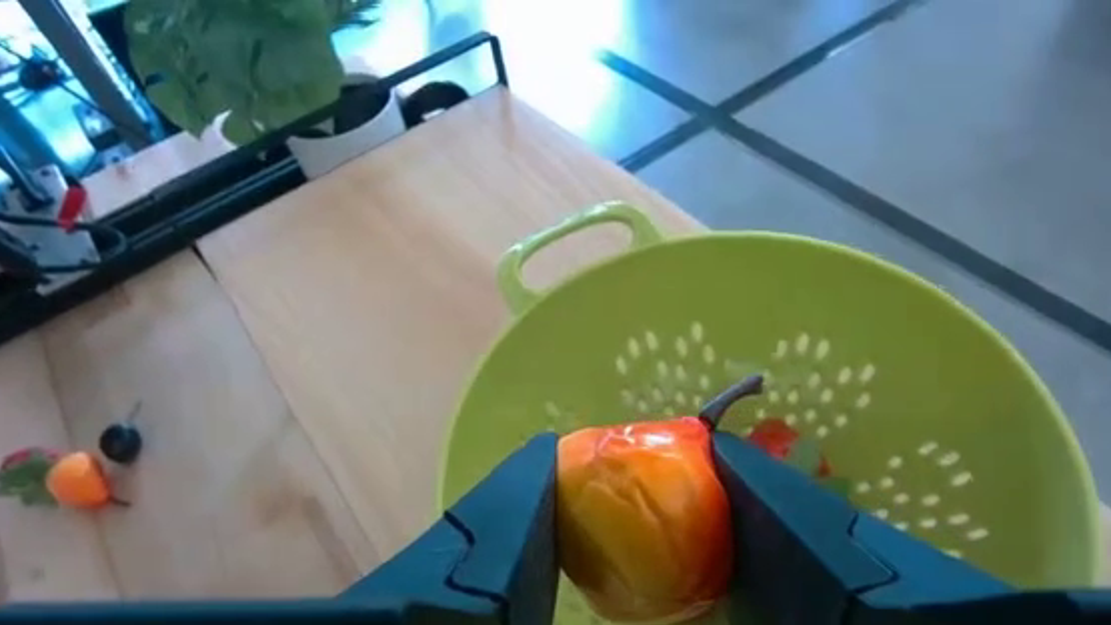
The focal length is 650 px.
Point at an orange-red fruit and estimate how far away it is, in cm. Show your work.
Location: (637, 479)
Edge pixels: (659, 421), (659, 623)
Size in pixels = 623 - 421 = 202 px
Actual size ≈ 2.8 cm
Depth = focal length * actual size / size in pixels = 650 * 2.8 / 202 = 9.0 cm
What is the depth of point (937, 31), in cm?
218.2
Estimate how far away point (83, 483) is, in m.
0.411
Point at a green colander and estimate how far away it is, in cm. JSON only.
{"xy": [889, 383], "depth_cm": 19.5}
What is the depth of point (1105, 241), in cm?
156.3
